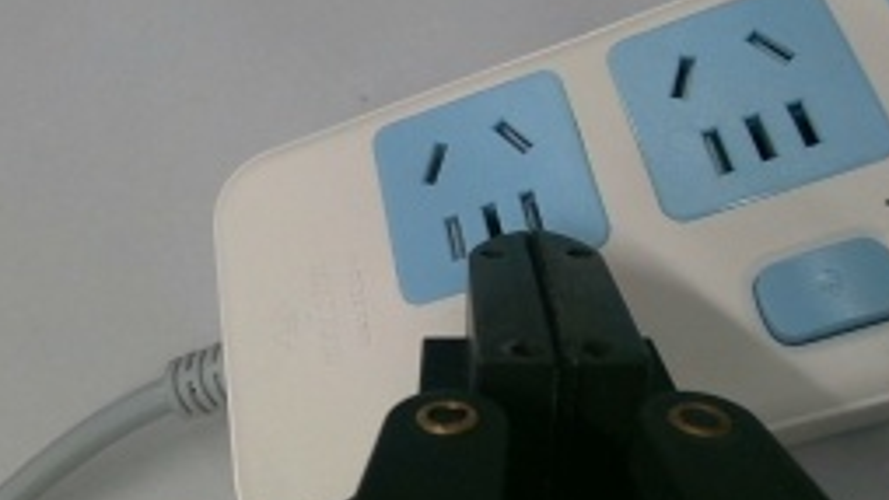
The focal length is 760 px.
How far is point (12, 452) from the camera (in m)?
0.17
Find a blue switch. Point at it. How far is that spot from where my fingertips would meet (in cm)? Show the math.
Where the fingertips would meet: pixel (510, 281), depth: about 11.2 cm
Blue switch: pixel (831, 291), depth: about 10.1 cm
Forward = object depth - fingertip depth = 10.1 - 11.2 = -1.1 cm
Right of the fingertips: about 4.2 cm
Down from the fingertips: about 0.1 cm
Straight-line distance = sqrt(forward^2 + right^2 + down^2) = sqrt((-1.1)^2 + 4.2^2 + 0.1^2) = 4.3 cm
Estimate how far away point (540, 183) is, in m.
0.12
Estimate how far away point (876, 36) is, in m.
0.11
